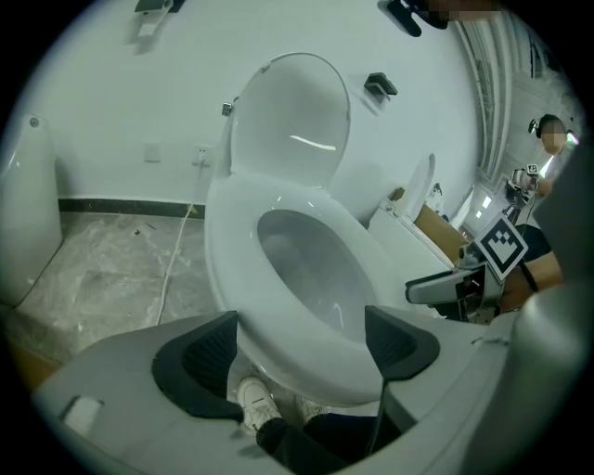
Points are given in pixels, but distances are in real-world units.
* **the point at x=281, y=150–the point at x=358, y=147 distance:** 0.653 m
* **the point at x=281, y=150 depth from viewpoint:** 0.347 m
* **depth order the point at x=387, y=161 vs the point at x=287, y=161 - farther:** The point at x=387, y=161
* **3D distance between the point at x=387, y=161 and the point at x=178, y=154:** 1.284 m
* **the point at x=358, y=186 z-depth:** 0.946 m
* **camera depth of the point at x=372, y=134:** 0.701 m
